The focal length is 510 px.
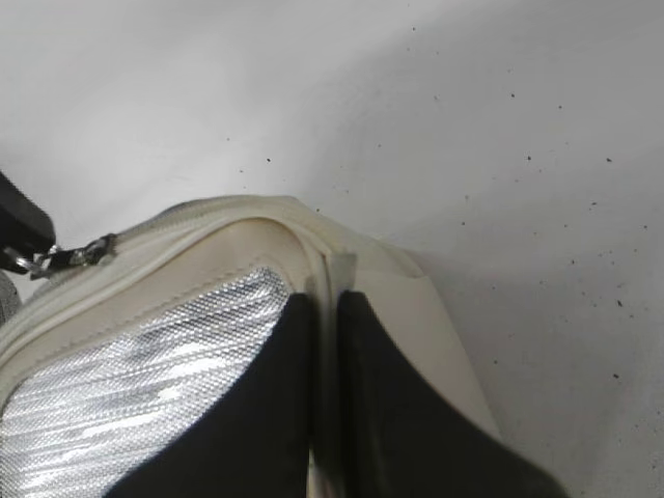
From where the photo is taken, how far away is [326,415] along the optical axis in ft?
0.327

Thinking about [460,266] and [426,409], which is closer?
[426,409]

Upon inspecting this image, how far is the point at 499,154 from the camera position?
230 millimetres

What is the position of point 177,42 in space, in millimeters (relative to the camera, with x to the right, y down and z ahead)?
(-99, -119, 325)

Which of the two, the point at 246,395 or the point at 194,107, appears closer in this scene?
the point at 246,395

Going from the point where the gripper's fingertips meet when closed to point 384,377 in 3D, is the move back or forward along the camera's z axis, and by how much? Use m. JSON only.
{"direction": "back", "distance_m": 0.038}

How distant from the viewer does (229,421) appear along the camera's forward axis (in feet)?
0.234

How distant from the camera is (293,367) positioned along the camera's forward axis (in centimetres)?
8.6

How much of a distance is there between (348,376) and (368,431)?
0.022 meters

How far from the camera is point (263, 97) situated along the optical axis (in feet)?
0.955

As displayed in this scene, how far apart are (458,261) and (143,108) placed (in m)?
0.226

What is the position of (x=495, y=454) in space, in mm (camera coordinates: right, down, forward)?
(20, 27, 62)

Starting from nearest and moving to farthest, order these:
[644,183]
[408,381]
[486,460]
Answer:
[486,460] < [408,381] < [644,183]

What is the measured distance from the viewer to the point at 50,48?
1.234 ft

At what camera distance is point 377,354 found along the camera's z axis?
0.090 metres

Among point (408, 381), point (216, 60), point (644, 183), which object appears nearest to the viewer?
point (408, 381)

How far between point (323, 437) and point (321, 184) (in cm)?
18.0

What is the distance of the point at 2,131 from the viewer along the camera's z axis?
14.93 inches

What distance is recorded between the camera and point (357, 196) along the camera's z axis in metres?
0.257

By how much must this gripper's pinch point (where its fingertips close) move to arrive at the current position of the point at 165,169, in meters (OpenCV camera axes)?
(-0.103, -0.063, 0.194)

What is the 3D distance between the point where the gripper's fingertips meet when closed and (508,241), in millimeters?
132

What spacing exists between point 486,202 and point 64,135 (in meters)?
0.290

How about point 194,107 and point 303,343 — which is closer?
point 303,343

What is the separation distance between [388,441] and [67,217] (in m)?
0.337

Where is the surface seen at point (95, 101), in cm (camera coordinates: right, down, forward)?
(-16.3, -8.8, 35.0)

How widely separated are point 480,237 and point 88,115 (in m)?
0.276

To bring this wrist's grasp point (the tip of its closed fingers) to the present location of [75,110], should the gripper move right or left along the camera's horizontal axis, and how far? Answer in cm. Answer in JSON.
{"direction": "left", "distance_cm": 17.9}
